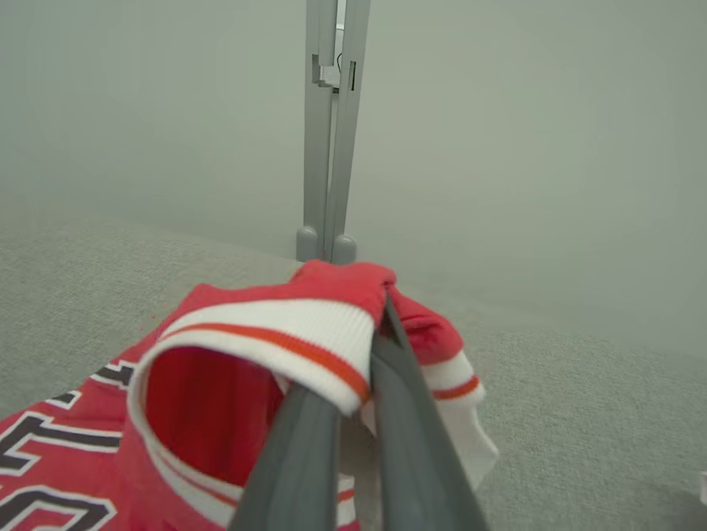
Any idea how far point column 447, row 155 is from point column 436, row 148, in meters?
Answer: 0.018 meters.
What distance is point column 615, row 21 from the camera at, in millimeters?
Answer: 381 millimeters.
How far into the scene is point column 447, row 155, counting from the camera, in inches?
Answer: 19.9 inches.
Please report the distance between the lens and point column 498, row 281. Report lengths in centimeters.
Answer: 59.1 centimeters.
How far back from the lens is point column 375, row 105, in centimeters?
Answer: 49.5 centimeters.
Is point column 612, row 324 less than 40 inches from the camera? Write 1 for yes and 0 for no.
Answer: 1
